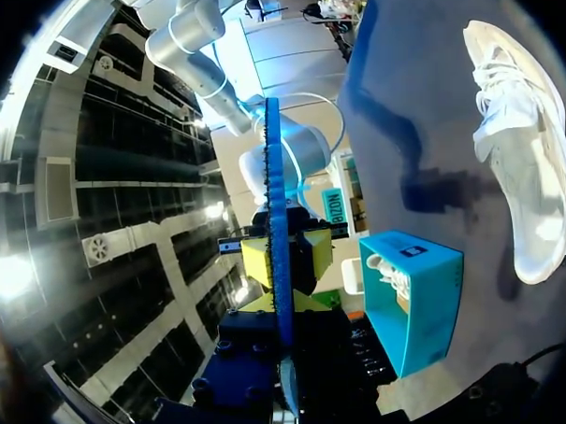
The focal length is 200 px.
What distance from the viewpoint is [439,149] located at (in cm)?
28.9

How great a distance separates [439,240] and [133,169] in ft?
17.753

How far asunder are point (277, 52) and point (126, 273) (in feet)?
16.125

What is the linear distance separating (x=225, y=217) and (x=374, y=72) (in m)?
7.149

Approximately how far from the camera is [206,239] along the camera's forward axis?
6.225 m

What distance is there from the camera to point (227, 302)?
6.551 metres

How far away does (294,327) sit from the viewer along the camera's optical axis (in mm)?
77

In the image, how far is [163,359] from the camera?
3.134m

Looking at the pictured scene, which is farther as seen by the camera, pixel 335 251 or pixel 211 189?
pixel 211 189

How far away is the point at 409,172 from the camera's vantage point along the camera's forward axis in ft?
1.435

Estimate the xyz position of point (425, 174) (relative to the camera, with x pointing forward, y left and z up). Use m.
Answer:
(0.364, -0.327, 0.089)

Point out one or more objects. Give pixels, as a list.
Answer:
- insole (274,200)
- shoe (523,163)

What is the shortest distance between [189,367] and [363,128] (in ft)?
20.588

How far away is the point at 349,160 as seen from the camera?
1.830 metres

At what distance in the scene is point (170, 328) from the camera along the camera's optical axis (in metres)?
3.837

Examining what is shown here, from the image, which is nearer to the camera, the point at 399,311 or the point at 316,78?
the point at 399,311

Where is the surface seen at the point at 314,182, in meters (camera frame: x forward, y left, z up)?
(2.135, -0.348, 0.323)

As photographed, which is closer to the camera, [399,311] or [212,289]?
[399,311]
